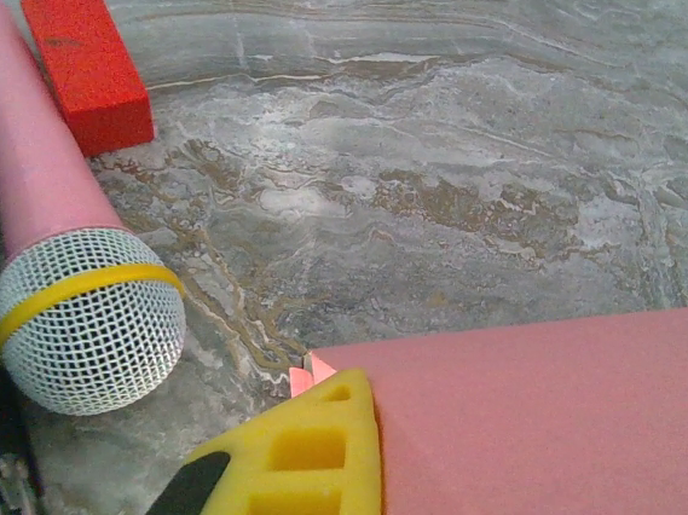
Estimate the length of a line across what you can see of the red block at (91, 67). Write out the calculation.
Actual size ≈ 3.1 cm
Endpoints: (50, 84), (128, 53)
Size in pixels = √((128 - 50)² + (84 - 53)²) = 84 px
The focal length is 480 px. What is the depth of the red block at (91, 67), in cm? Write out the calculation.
Distance from the camera = focal length × actual size / size in pixels = 480 × 3.1 / 84 = 17.7 cm
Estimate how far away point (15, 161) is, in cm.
15.5
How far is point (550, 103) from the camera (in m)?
0.306
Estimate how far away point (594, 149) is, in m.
0.299
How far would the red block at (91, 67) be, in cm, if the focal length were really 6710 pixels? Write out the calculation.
Distance from the camera = focal length × actual size / size in pixels = 6710 × 3.1 / 84 = 247.6 cm
